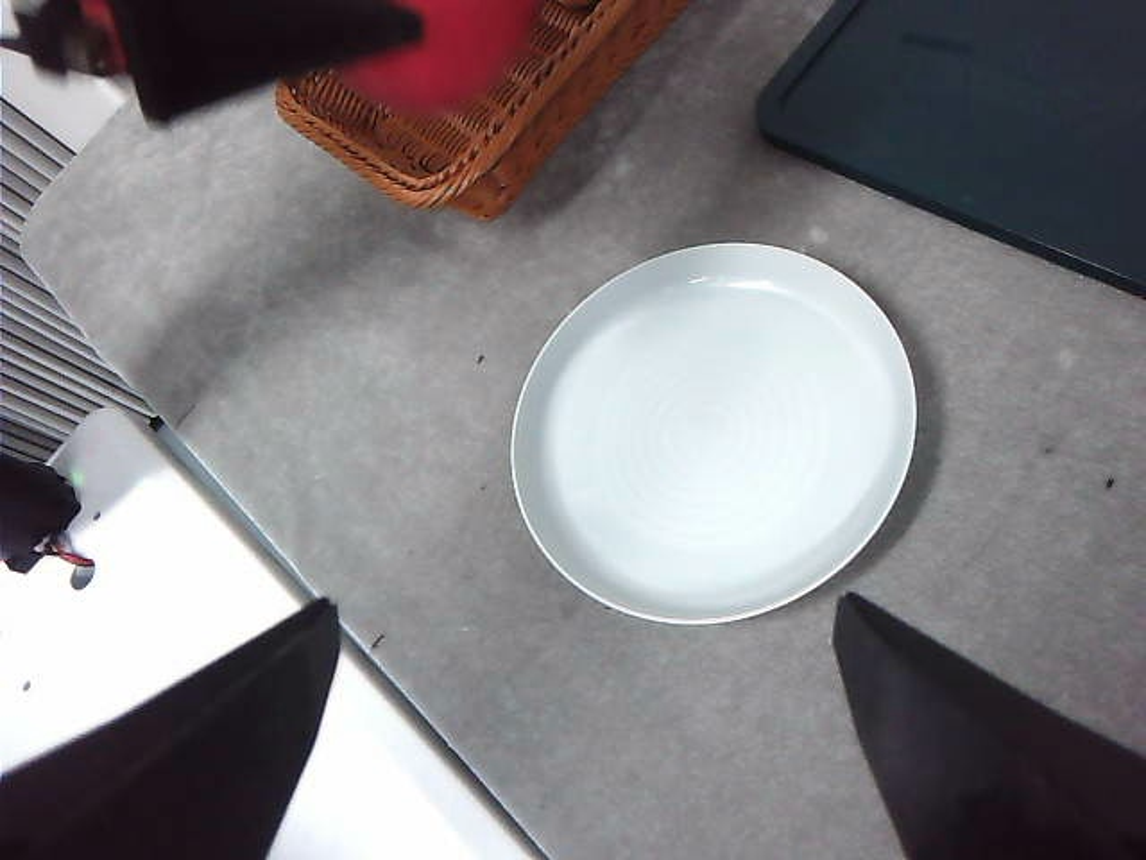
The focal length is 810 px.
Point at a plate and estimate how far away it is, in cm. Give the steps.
Pixel: (717, 430)
Opposite edges: (569, 579), (859, 289)
Span in pixels = √((859 - 569)² + (579 - 289)²) = 410 px
Real span ≈ 18.4 cm
Depth = focal length × real span / span in pixels = 810 × 18.4 / 410 = 36.4 cm
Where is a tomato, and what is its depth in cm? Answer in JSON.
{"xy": [448, 43], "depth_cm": 26.4}
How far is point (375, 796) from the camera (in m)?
0.374
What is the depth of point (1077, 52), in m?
0.379
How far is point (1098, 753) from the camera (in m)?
0.078
